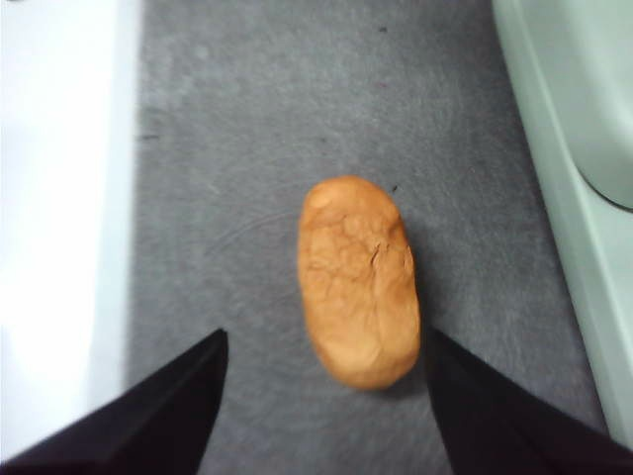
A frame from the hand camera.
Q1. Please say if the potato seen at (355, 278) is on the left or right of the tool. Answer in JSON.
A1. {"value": "right"}

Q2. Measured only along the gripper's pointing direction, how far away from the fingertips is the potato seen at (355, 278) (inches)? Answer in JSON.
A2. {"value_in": 2.3}

